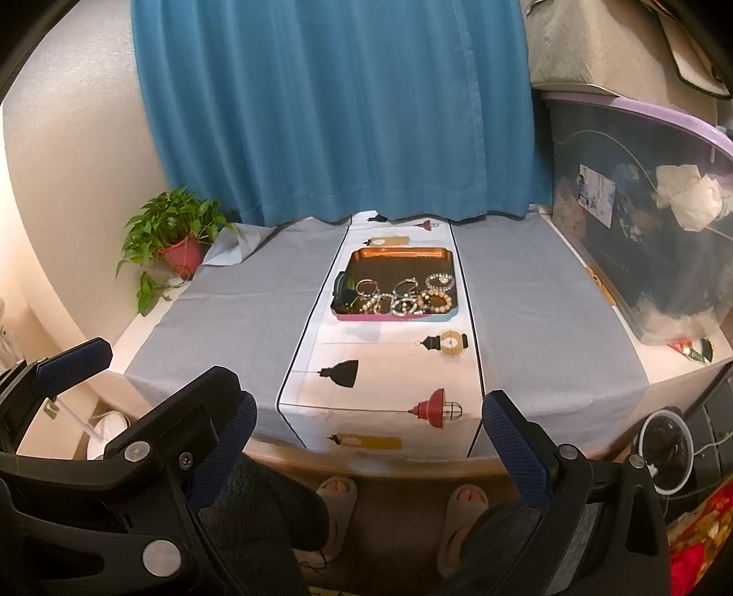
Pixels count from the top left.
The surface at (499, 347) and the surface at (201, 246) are 89.7 cm apart.
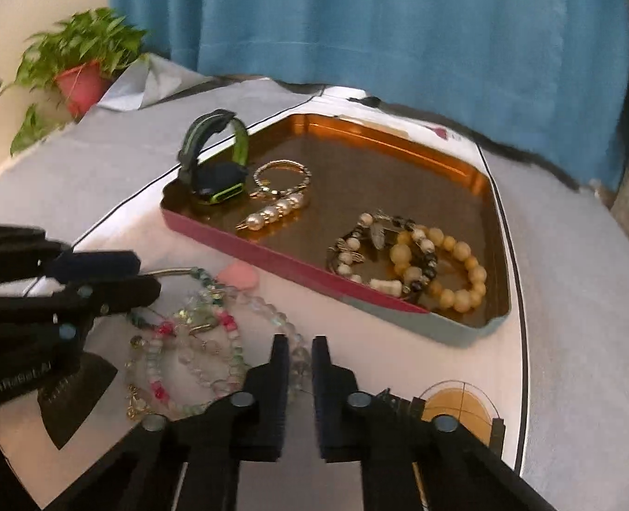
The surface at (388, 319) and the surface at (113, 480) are 13.7 cm apart.
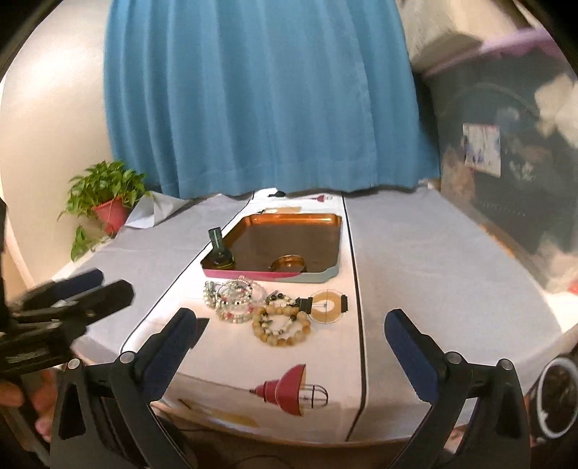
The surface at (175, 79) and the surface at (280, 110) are 44.3 cm apart.
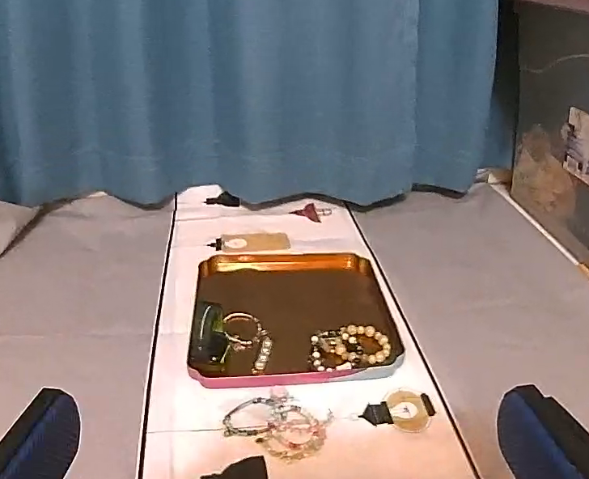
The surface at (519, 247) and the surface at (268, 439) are 56.3 cm apart.
